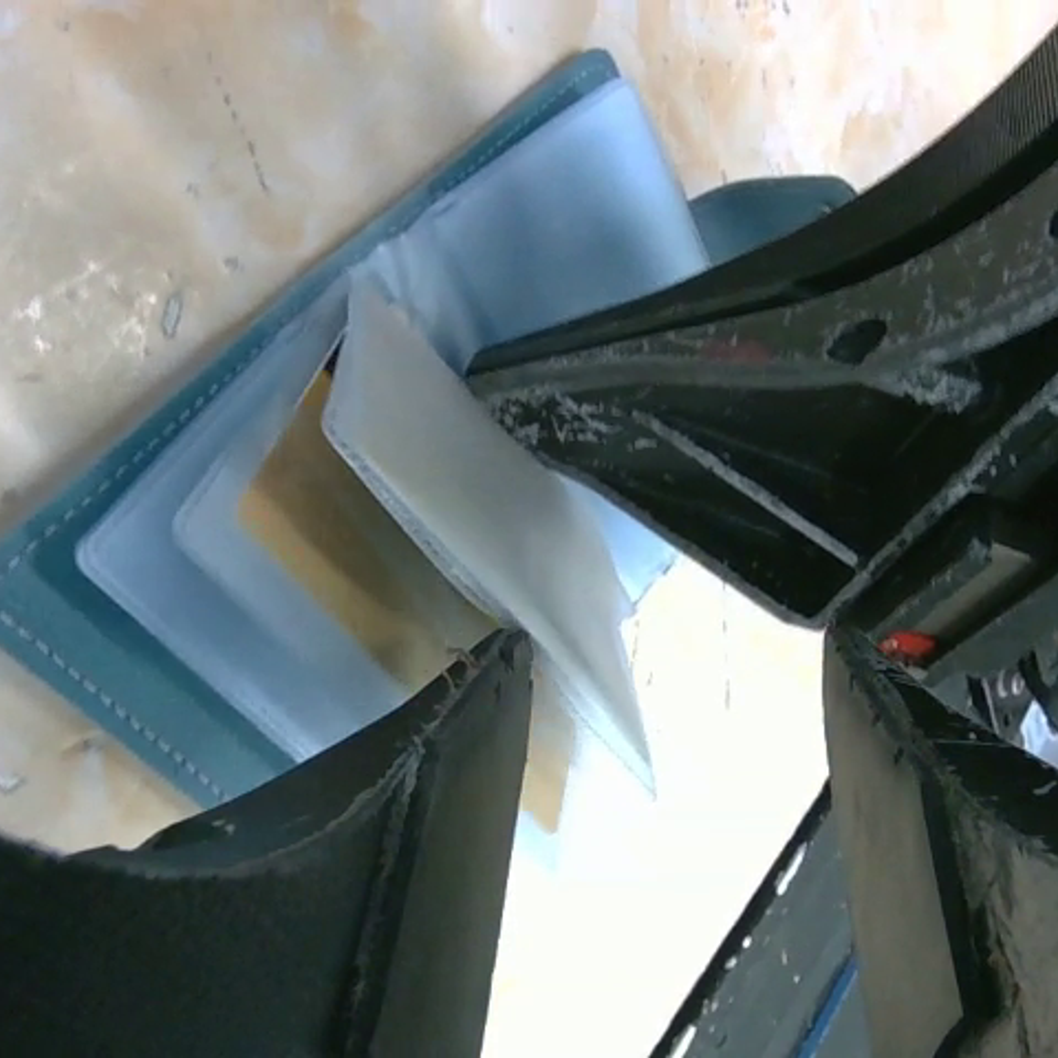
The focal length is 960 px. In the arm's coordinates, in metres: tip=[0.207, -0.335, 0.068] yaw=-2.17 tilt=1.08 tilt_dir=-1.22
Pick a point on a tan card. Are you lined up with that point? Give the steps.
Tan card: pixel (300, 483)
Spot straight below the gripper: (459, 613)
Gap right in the image ≈ -0.033 m
Gap up in the image ≈ 0.026 m
Image right, in the arm's axes = (cos(yaw), sin(yaw)) = (cos(-2.17), sin(-2.17)) = (-0.564, -0.826)
Image up, in the arm's axes = (-sin(yaw), cos(yaw)) = (0.826, -0.564)
Move = gap right · image right + gap up · image up = -0.033 · (-0.564, -0.826) + 0.026 · (0.826, -0.564) = (0.040, 0.013) m
Target = tip + move = (0.207, -0.335) + (0.040, 0.013) = (0.247, -0.322) m
Length of the move = √(0.040² + 0.013²) = 0.042 m
Lined up (within 0.02 m)? 0.042 ≥ 0.02, so no
